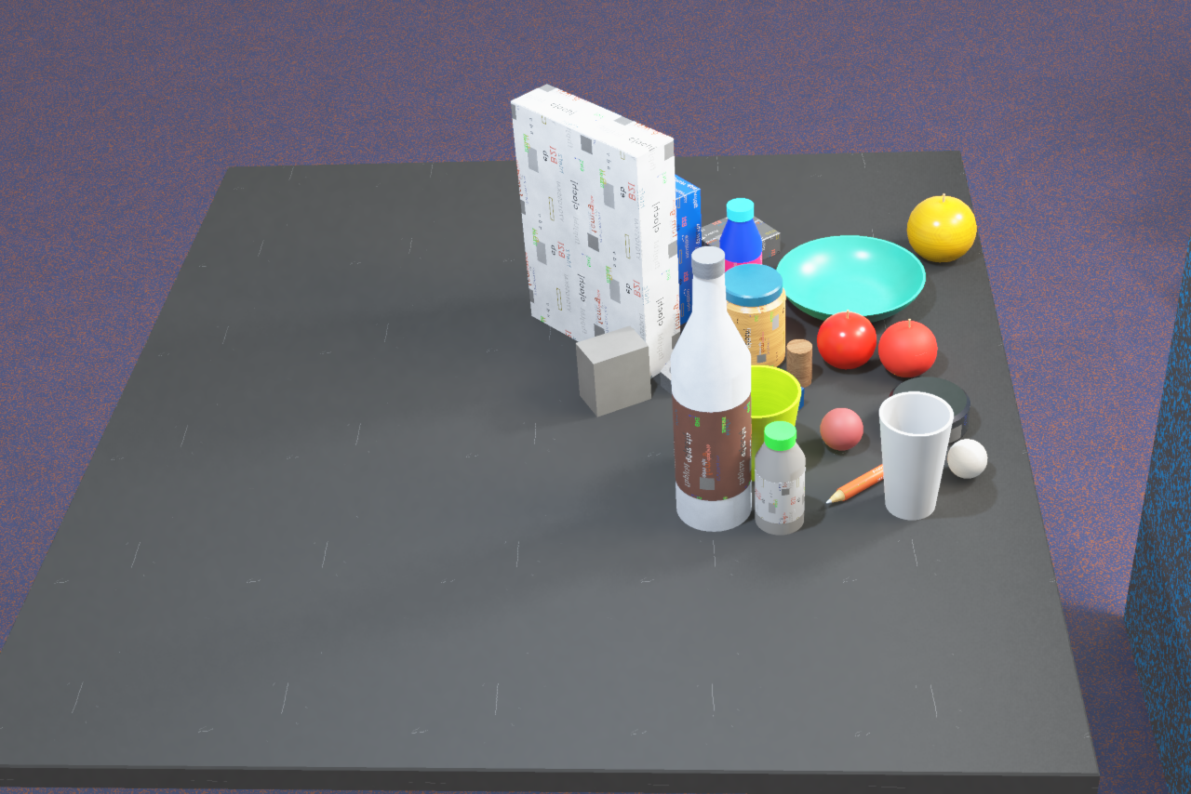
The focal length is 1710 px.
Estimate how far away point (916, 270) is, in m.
2.006
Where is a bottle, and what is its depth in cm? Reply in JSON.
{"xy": [780, 481], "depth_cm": 165.6}
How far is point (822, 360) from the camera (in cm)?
192.9
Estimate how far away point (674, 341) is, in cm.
192.2
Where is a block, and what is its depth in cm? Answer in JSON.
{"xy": [613, 371], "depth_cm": 184.5}
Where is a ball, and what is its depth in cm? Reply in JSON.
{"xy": [967, 458], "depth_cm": 172.4}
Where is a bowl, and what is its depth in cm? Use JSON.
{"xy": [851, 277], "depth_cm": 205.3}
